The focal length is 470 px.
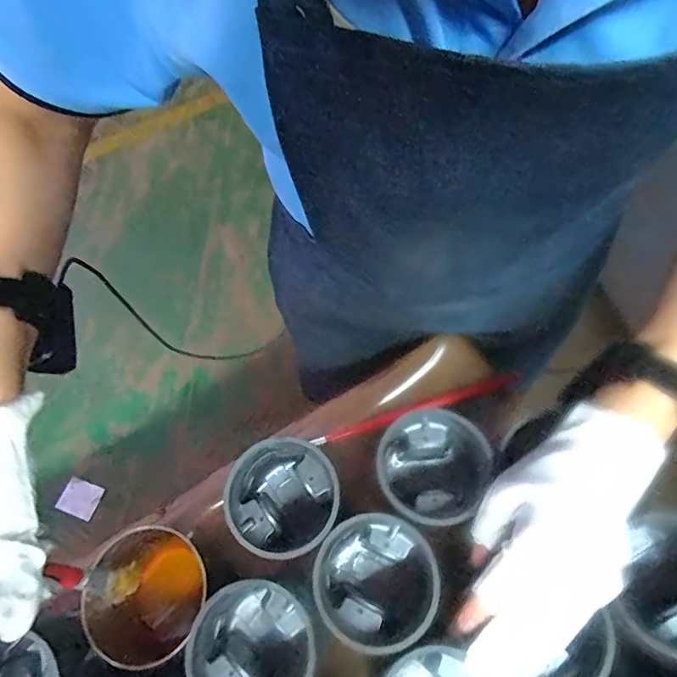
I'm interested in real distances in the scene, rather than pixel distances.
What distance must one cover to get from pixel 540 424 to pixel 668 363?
98 mm

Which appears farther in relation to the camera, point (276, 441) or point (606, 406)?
point (276, 441)

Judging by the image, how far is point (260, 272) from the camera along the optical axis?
157.3 centimetres

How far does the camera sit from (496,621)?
0.31m

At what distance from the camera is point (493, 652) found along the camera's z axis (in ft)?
1.02

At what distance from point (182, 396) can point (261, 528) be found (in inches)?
45.82

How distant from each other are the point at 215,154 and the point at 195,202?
0.24 metres

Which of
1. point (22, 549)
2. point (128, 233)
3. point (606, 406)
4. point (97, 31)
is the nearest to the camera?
point (97, 31)

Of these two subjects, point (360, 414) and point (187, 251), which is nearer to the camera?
point (360, 414)

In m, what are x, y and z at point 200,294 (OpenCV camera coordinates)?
(-0.459, -0.146, 1.573)

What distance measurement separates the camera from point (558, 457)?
1.066 feet

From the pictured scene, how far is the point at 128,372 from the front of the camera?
56.61 inches

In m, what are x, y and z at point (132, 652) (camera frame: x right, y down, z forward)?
(-0.182, 0.278, 0.417)

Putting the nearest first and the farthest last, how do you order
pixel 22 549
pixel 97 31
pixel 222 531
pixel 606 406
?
pixel 97 31, pixel 22 549, pixel 606 406, pixel 222 531

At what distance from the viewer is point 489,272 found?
0.34 m

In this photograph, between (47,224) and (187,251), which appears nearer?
(47,224)

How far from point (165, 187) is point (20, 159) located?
159.4 cm

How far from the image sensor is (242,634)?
0.39 m

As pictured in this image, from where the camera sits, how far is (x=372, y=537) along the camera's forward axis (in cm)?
37.6

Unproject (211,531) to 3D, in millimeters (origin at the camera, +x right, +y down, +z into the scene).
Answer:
(-124, 189, 462)

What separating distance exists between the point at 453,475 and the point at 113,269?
5.126 ft

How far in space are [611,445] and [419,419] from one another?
14.0 centimetres

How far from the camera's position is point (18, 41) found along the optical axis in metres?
0.26
